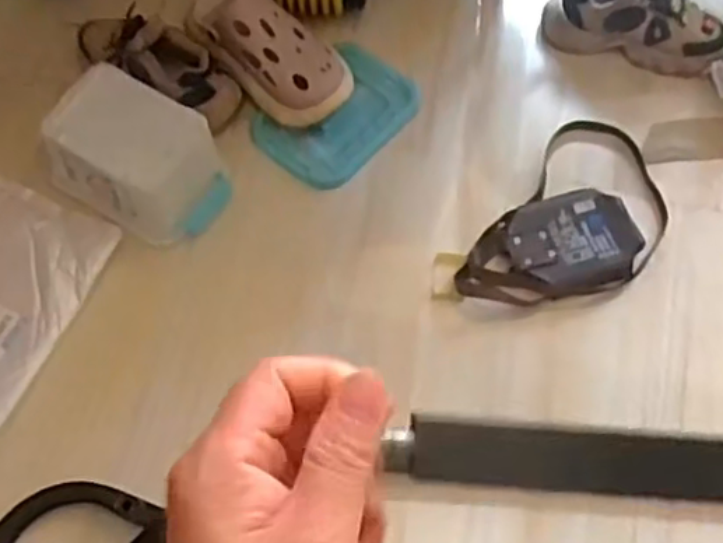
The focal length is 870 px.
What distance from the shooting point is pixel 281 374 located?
10.69 inches

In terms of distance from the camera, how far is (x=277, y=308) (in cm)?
85.5

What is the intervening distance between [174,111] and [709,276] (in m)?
0.560

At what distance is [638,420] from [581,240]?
0.184m

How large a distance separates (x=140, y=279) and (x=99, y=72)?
0.217 meters

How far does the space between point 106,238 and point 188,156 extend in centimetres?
12.4

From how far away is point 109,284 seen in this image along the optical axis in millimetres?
857

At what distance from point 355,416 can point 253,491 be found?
0.122ft

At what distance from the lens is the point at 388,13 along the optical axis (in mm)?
1045

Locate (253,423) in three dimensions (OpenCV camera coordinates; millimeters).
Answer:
(-32, 46, 261)

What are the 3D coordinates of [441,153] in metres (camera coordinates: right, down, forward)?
(0.086, -0.128, 0.940)

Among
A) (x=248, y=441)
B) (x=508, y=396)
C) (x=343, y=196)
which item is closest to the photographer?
(x=248, y=441)

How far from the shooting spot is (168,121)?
839 millimetres

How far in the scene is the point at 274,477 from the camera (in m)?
0.261

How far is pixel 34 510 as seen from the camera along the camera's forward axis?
29.79 inches

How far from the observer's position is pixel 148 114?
0.842m

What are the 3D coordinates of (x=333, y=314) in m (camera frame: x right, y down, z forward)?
(-0.028, 0.042, 0.856)

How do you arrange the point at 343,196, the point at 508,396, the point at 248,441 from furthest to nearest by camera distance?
the point at 343,196
the point at 508,396
the point at 248,441

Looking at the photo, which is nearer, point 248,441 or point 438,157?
point 248,441

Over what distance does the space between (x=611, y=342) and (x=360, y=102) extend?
1.218 feet

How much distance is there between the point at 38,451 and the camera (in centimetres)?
77.7

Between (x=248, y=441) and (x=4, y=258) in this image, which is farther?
(x=4, y=258)

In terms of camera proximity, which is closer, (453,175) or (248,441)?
(248,441)
